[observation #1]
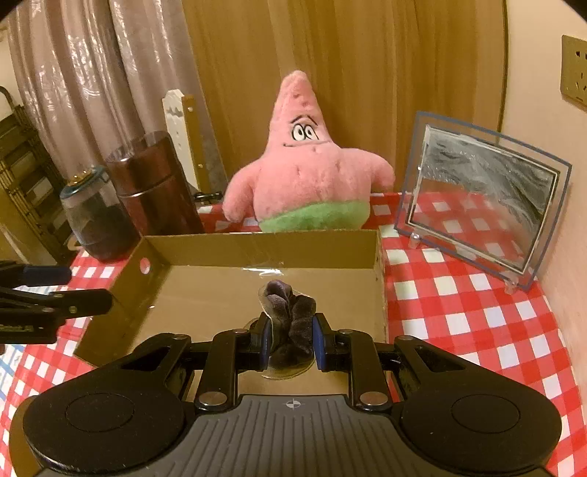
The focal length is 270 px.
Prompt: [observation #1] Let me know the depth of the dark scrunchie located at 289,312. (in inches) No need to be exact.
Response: Approx. 6 inches

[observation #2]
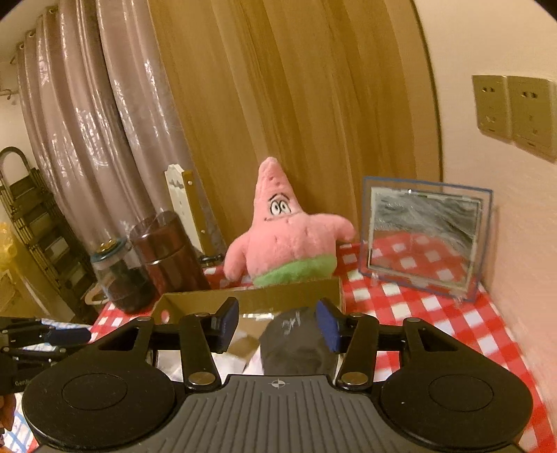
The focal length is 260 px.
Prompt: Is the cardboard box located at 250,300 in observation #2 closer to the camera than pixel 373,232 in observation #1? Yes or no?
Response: No

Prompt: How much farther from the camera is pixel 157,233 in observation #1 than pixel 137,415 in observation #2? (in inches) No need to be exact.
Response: 14 inches

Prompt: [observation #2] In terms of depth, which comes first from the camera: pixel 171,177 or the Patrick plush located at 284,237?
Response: The Patrick plush located at 284,237

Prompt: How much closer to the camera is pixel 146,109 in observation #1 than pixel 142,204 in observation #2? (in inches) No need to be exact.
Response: 13 inches

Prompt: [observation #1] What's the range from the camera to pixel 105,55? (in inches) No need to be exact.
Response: Approx. 34 inches

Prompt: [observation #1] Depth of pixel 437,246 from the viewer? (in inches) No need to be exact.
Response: Approx. 14 inches

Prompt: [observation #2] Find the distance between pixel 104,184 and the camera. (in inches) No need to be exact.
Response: Approx. 57 inches

